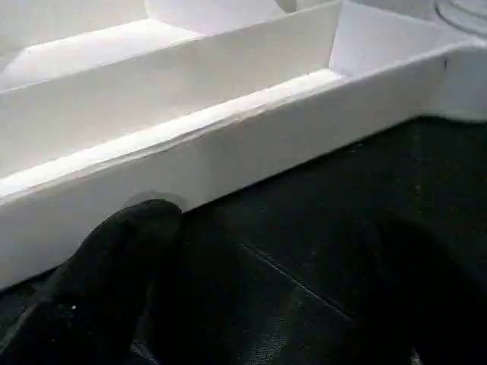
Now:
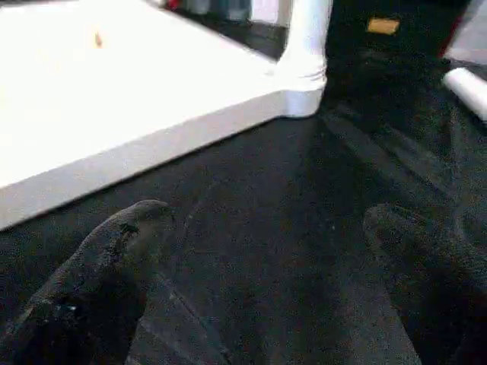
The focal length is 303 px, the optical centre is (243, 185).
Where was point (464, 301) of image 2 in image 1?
on the gripper
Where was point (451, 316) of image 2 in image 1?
on the gripper
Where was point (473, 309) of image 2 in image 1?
on the gripper
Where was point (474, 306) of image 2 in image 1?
on the gripper
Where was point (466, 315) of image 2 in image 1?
on the gripper
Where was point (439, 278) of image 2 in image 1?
on the gripper
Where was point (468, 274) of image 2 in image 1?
on the gripper
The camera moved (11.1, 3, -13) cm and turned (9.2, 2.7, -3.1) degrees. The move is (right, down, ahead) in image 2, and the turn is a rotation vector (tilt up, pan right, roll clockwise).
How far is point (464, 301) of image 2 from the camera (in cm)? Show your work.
Same point in image 1: it moves with the camera, so can't triangulate
Estimated depth: about 6.0 cm
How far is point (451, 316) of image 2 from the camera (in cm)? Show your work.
Same point in image 1: it moves with the camera, so can't triangulate
Estimated depth: about 6.3 cm
